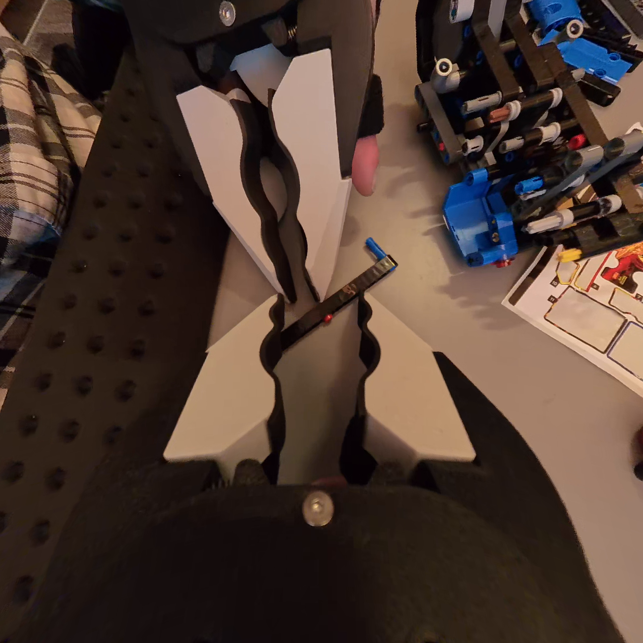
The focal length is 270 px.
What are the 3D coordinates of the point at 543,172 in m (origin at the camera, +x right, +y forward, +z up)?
(0.090, 0.109, 0.060)

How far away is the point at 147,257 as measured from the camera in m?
0.15

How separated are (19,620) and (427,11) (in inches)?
13.92

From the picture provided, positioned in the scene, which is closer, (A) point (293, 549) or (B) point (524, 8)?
(A) point (293, 549)

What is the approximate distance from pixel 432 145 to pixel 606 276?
129 mm

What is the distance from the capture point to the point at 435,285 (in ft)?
0.52

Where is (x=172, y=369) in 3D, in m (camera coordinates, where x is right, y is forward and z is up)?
(-0.078, 0.140, -0.025)

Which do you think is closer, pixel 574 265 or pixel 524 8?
pixel 574 265

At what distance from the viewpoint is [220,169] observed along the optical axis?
0.397 feet

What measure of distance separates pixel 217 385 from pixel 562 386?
0.546 feet

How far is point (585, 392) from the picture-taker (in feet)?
0.45

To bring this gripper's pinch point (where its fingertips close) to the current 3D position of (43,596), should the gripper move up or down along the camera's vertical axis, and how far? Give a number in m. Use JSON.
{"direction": "down", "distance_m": 0.057}

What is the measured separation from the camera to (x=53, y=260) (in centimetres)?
15.6

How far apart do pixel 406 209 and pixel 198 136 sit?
0.394 feet

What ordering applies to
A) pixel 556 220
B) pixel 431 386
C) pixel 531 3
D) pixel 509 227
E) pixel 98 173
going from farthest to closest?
pixel 531 3
pixel 98 173
pixel 509 227
pixel 556 220
pixel 431 386

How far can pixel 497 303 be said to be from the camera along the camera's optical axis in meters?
0.15

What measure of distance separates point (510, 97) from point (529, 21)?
12.9cm

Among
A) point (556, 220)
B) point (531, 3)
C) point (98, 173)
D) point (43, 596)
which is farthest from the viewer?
point (531, 3)

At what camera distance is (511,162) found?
5.36 inches

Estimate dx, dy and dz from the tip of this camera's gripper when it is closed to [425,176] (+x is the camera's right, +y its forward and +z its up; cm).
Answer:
(6.7, 2.2, 7.9)

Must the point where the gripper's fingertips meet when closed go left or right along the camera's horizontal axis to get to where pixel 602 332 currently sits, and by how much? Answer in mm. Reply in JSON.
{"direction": "right", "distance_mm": 149}

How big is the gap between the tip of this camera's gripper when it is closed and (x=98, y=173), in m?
0.16

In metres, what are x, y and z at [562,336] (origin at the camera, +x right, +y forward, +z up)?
(0.129, 0.145, -0.008)

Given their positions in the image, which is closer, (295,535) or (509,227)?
(295,535)

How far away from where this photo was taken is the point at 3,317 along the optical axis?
15.5cm

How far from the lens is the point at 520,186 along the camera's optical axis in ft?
0.37

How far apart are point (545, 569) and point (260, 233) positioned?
13.8cm
